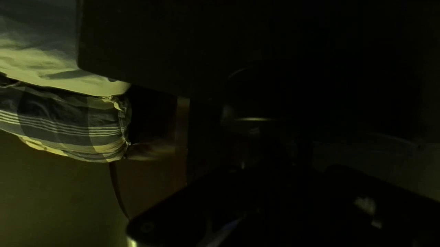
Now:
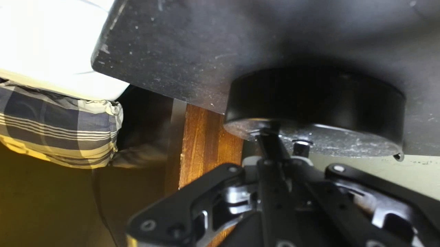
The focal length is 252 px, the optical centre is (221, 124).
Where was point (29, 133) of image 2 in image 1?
[43, 131]
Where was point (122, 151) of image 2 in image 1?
[135, 145]
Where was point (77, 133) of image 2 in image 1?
[89, 130]
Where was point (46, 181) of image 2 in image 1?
[68, 174]
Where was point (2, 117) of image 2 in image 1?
[16, 117]
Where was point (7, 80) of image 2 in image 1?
[17, 81]
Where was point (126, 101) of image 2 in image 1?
[134, 95]
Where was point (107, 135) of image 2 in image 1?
[118, 130]
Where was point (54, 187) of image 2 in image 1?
[76, 180]
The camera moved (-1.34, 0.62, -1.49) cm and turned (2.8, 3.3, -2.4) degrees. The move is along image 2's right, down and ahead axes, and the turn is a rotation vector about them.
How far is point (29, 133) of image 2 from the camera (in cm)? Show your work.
Same point in image 1: (43, 131)
Lens distortion: small
Corrected for the turn = (43, 131) rotated by (-2.8, -3.3, 2.4) degrees = (20, 136)
Shift in x = 20 - 29 = -9 px, too small to triangulate
Depth ≈ 62.2 cm
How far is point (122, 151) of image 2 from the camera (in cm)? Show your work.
Same point in image 1: (135, 145)
Lens distortion: small
Corrected for the turn = (135, 145) rotated by (-2.8, -3.3, 2.4) degrees = (117, 154)
Shift in x = 117 - 122 = -5 px, too small to triangulate
Depth ≈ 97.4 cm
